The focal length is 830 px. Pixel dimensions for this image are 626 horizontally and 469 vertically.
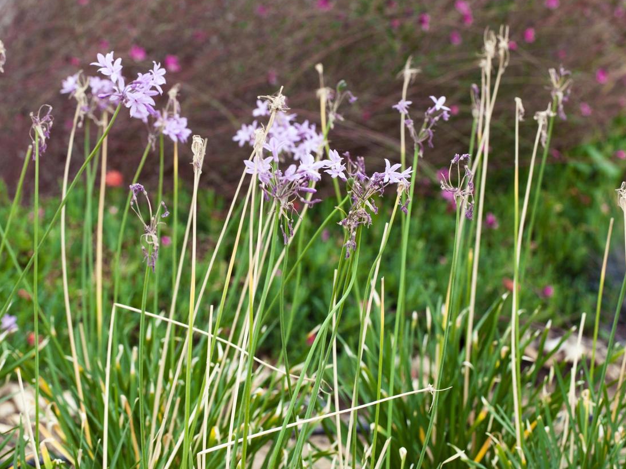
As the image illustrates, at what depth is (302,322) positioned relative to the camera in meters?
3.29

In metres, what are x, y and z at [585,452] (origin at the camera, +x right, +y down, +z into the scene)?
(0.56, 0.45, 1.71)

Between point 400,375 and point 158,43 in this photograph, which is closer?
point 400,375

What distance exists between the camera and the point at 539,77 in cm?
461

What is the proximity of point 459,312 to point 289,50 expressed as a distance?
2.29 meters

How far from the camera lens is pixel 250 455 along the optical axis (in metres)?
1.89

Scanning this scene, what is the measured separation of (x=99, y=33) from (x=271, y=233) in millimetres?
3215

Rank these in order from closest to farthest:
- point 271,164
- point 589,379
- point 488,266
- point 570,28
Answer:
1. point 271,164
2. point 589,379
3. point 488,266
4. point 570,28

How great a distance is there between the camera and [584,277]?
164 inches

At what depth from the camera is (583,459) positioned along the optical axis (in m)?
1.73

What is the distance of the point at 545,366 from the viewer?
347 centimetres

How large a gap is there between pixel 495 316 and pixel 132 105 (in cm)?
125

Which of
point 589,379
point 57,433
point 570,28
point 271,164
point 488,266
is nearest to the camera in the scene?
point 271,164

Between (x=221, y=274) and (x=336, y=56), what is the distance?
1.58m

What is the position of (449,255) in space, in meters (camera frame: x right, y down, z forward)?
(0.65, 0.10, 3.97)

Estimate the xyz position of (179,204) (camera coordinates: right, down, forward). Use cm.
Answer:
(-66, -15, 409)

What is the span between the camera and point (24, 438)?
178cm

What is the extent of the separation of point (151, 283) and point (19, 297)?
0.48m

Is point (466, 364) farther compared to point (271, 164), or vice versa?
point (466, 364)

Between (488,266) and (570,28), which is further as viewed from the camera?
(570,28)

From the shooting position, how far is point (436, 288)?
3699mm

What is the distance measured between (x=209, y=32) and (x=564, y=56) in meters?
2.09

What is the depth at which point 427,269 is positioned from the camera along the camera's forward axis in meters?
3.75
